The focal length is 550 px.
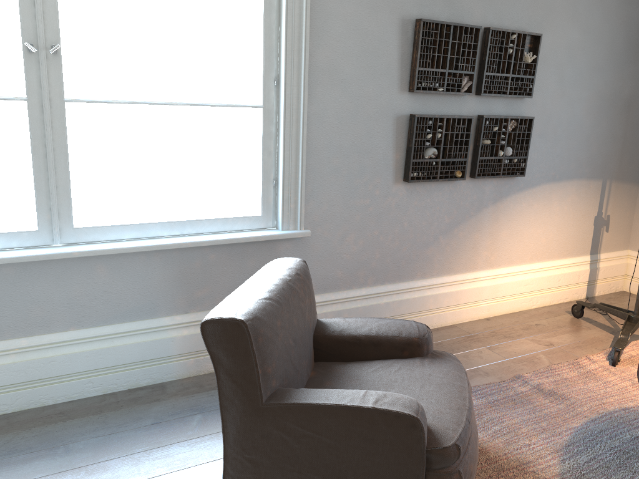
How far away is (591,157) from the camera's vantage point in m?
4.28

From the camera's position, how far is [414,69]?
328 cm

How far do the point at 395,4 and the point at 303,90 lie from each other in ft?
2.55

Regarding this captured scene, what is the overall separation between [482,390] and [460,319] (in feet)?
3.41

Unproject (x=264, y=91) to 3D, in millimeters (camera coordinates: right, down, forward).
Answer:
(-296, -771, 2961)

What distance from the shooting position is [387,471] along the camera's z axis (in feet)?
5.87

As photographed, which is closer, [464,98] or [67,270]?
[67,270]

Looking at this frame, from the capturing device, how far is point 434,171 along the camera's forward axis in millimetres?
3499

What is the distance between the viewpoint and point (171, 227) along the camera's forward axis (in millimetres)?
2886

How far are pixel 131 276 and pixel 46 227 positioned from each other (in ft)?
1.52

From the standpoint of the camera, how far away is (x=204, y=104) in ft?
9.27

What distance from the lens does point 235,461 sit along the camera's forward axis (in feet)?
6.29

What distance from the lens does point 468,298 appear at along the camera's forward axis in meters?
3.92

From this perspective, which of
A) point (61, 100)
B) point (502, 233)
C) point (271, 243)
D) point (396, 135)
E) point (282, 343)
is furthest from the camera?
point (502, 233)

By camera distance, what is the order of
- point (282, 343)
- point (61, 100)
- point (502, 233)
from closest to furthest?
1. point (282, 343)
2. point (61, 100)
3. point (502, 233)

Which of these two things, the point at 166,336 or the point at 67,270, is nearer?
the point at 67,270

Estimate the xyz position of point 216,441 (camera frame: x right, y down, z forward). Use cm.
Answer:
(-46, 92, 247)

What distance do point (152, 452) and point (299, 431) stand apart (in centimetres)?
90

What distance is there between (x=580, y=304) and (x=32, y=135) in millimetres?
3676

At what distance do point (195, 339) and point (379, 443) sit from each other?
4.95 ft

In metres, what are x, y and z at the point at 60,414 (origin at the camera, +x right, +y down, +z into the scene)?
(-1.23, 0.85, 2.64)

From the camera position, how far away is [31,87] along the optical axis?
245 cm

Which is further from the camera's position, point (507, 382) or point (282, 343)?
point (507, 382)
